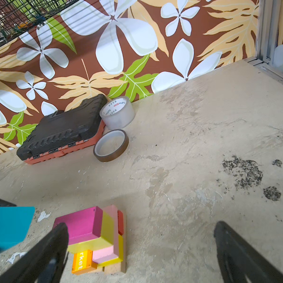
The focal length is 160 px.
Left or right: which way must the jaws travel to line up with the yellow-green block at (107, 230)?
left
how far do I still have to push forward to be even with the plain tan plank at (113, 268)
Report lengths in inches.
2.1
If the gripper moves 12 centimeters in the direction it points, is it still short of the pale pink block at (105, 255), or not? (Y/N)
N
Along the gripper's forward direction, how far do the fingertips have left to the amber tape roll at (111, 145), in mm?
301
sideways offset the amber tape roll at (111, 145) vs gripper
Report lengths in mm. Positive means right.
-69
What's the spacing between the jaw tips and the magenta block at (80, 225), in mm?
110
